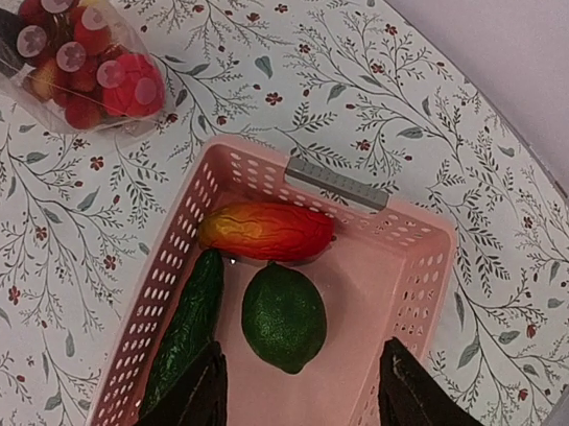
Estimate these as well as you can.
Input: Someone who gets it wrong says the long green cucumber is on which side of the gripper in the camera view, right or left?
Output: right
Input: If x-coordinates increased from the right edge toward the left edge, would the long green cucumber have a higher x-coordinate than the round green fruit at 283,315?
Output: yes
Input: Which of the long green cucumber or the red-orange pepper at 266,230 sits with a smaller gap to the image's lower border?
Output: the long green cucumber
